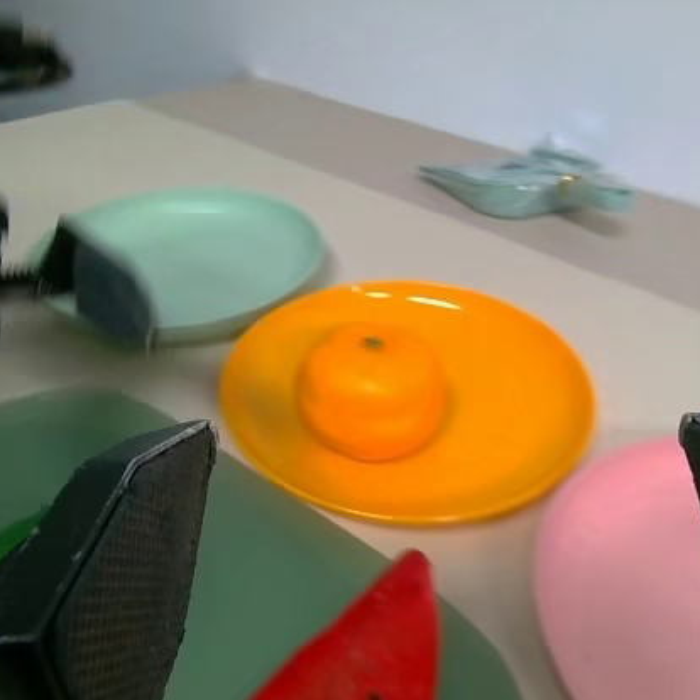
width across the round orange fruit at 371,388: 7 centimetres
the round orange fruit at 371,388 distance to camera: 30 centimetres
